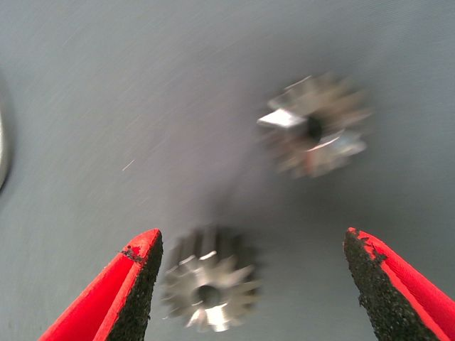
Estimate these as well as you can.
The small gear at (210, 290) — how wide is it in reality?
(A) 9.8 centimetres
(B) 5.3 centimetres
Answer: B
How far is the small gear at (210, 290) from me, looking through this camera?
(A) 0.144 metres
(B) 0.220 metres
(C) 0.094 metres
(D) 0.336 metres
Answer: A
